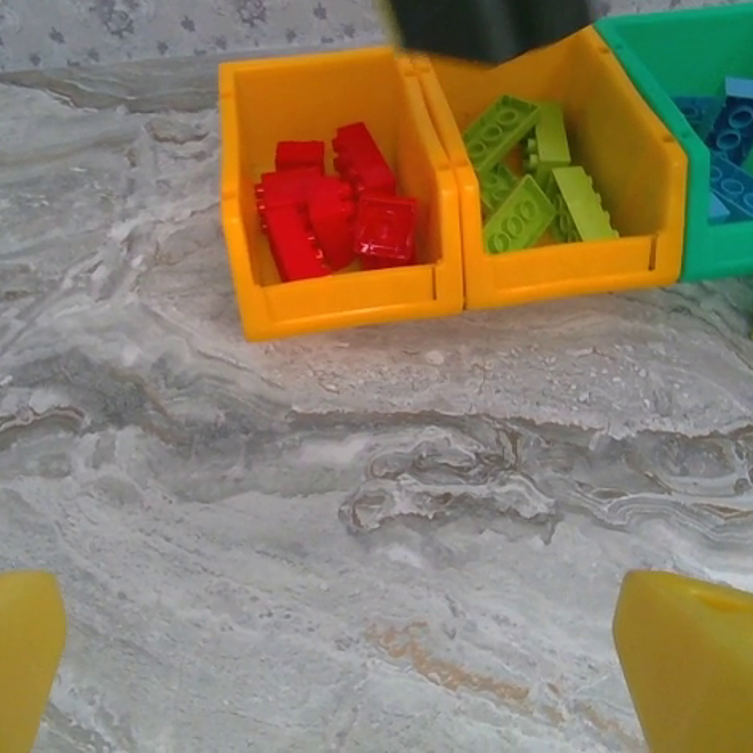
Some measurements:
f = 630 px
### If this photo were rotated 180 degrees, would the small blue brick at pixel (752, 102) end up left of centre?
yes

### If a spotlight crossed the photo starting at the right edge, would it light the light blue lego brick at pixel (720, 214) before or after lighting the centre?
before

